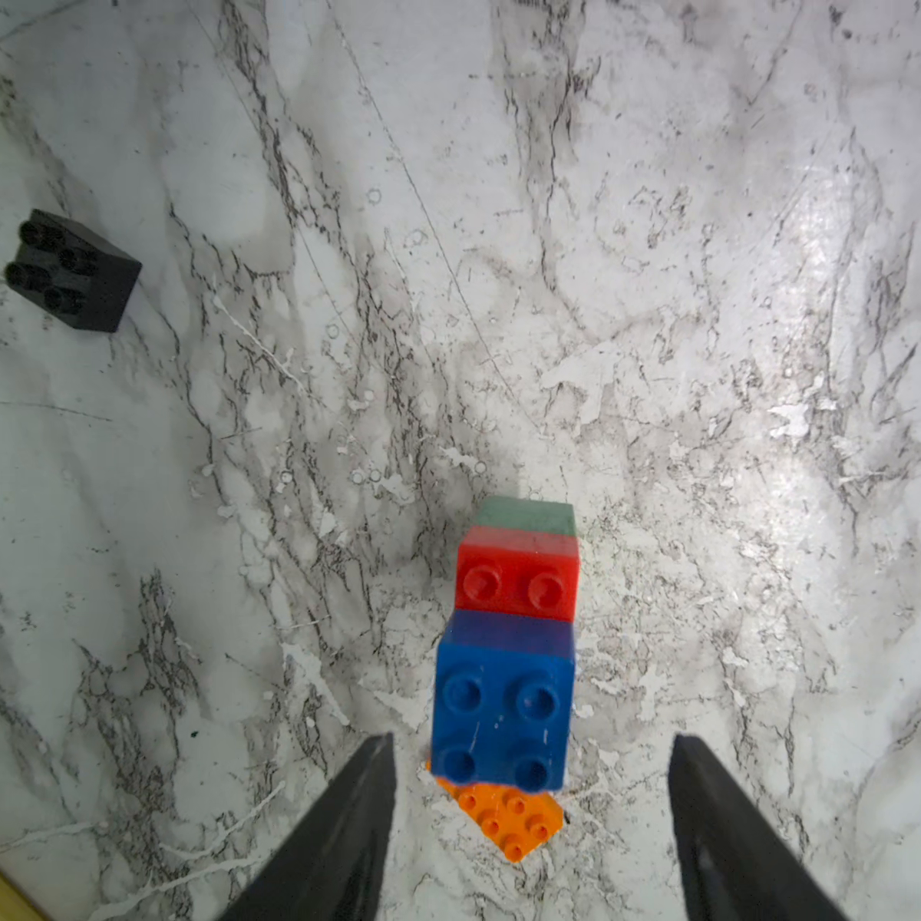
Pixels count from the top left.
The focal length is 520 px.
In this image, how far are the gripper's fingertips from the blue brick, in inches?
Answer: 0.9 in
